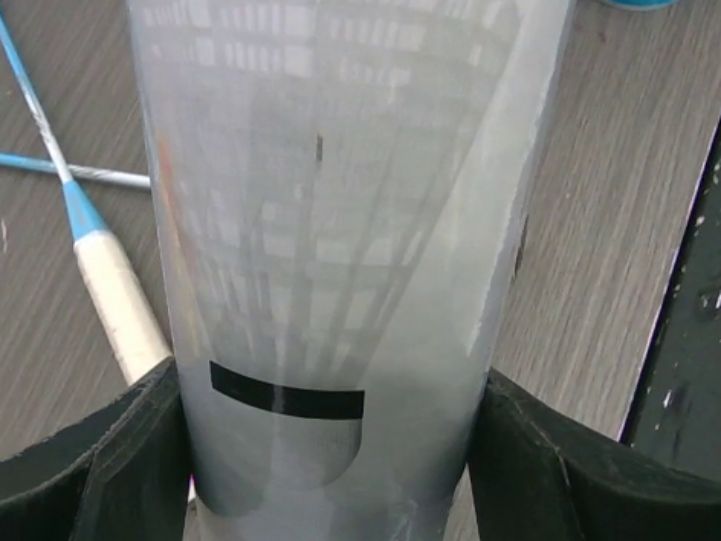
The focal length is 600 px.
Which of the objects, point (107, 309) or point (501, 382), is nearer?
point (501, 382)

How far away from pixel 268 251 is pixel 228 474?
0.155 ft

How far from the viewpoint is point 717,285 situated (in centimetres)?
28.4

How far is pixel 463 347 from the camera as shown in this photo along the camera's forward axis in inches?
4.01

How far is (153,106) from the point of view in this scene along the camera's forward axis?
0.297ft

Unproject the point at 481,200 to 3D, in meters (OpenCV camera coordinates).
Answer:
(0.018, -0.010, 0.092)

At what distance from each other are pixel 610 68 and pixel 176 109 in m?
0.311

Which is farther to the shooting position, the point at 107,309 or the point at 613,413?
the point at 107,309

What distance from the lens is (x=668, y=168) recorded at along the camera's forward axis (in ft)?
1.016

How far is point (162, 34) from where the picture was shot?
0.272 ft

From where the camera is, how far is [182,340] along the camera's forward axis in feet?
0.350

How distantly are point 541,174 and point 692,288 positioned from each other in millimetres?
92

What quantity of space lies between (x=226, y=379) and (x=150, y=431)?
0.056 feet

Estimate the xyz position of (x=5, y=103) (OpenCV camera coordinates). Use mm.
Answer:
(-247, -116, 412)

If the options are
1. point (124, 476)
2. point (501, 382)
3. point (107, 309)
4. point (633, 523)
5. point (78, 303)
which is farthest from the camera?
point (78, 303)

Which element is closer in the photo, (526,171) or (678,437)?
(526,171)

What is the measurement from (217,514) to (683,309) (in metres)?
0.248

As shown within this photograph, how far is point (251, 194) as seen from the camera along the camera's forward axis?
85mm

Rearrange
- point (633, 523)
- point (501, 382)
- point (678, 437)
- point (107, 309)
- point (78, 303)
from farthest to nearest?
point (78, 303) → point (107, 309) → point (678, 437) → point (501, 382) → point (633, 523)

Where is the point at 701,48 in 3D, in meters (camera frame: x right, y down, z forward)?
(0.183, -0.119, 0.330)

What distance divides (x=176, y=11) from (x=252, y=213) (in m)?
0.028

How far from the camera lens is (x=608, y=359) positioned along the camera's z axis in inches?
11.09

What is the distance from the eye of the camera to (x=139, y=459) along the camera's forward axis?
9.6 cm
